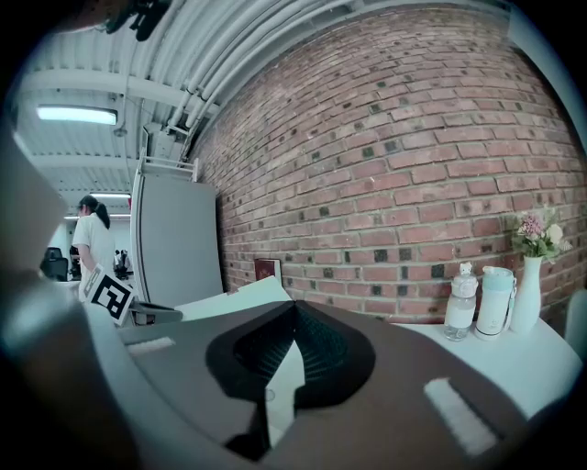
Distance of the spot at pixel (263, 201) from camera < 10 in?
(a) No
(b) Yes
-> a
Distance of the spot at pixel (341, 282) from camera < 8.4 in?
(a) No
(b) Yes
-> a
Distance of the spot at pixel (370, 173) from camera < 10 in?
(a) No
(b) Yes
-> a
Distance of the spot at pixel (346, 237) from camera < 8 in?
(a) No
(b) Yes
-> a
